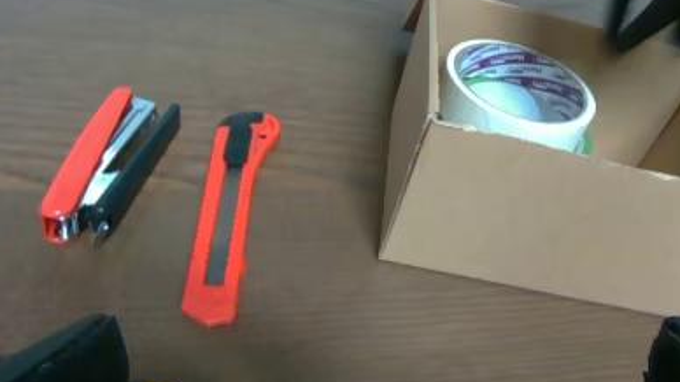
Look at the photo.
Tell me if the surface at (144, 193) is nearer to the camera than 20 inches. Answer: Yes.
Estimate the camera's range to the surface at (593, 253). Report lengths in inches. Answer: 10.7 inches.
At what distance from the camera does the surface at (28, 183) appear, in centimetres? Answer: 29.9 centimetres.
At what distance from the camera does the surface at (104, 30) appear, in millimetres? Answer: 406 millimetres.
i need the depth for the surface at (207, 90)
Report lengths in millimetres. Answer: 379 millimetres.
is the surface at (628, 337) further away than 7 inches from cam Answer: Yes.
